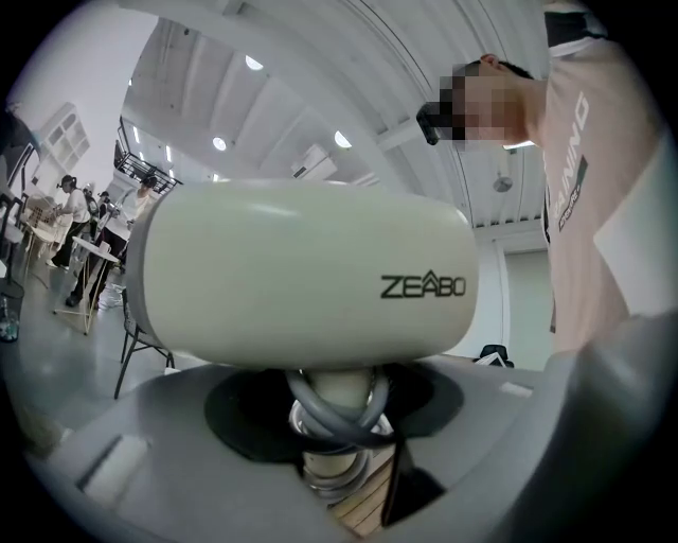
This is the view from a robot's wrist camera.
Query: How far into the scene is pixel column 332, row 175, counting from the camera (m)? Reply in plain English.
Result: The camera is separated from pixel column 332, row 175 by 5.53 meters.
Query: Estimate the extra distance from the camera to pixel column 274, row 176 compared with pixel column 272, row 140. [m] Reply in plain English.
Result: The depth of pixel column 274, row 176 exceeds that of pixel column 272, row 140 by 1.54 meters.
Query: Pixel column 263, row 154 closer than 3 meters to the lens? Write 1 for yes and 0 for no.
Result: 0
